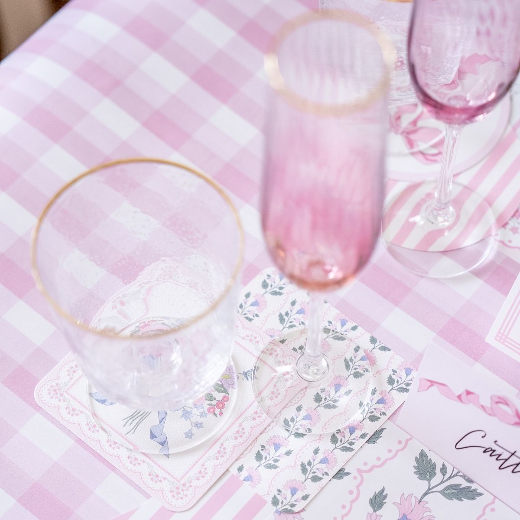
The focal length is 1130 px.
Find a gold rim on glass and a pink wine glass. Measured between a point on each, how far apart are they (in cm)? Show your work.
Gold rim on glass: pixel (110, 164), depth ≈ 51.0 cm
Pink wine glass: pixel (322, 204), depth ≈ 45.5 cm
Difference in the image plane ≈ 9.5 cm
Depth difference = 51.0 - 45.5 = 5.5 cm
Distance = √(difference in the image plane² + depth difference²) = √(9.5² + 5.5²) = 11.0 cm
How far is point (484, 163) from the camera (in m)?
0.647
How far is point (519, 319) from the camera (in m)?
0.588
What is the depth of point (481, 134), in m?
0.656
